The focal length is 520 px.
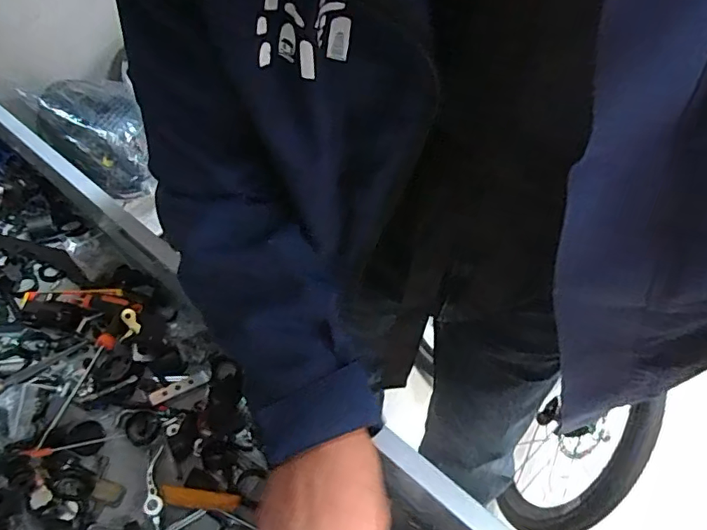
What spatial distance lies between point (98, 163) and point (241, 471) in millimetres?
726

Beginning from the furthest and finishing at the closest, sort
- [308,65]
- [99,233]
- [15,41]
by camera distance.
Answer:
[15,41]
[99,233]
[308,65]

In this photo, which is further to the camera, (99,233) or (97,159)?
(97,159)

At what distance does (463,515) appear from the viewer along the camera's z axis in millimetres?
380

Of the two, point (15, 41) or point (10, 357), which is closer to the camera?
point (10, 357)

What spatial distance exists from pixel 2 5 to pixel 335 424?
3.012ft

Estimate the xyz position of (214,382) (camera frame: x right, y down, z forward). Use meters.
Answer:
(-0.143, 0.120, 0.509)

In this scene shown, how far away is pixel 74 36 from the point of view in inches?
38.72

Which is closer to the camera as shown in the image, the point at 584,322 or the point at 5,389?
the point at 584,322

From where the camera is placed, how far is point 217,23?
263 millimetres

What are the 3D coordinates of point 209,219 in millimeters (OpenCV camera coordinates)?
(-109, -33, 376)

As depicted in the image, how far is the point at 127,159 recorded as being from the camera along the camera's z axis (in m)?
0.964

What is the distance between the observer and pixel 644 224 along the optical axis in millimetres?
301

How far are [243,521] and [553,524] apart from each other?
26.95 inches

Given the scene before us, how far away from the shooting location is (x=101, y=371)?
490mm

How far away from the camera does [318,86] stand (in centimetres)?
28.7

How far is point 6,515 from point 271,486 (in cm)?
23.5

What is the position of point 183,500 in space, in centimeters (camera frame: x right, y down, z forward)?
(-14.6, 20.0, 41.8)

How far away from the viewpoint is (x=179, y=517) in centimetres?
42.6

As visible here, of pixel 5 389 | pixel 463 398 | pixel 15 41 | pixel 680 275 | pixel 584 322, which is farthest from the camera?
pixel 15 41

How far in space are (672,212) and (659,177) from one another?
0.025m

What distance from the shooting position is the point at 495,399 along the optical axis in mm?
681

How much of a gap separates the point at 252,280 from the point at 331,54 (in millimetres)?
164
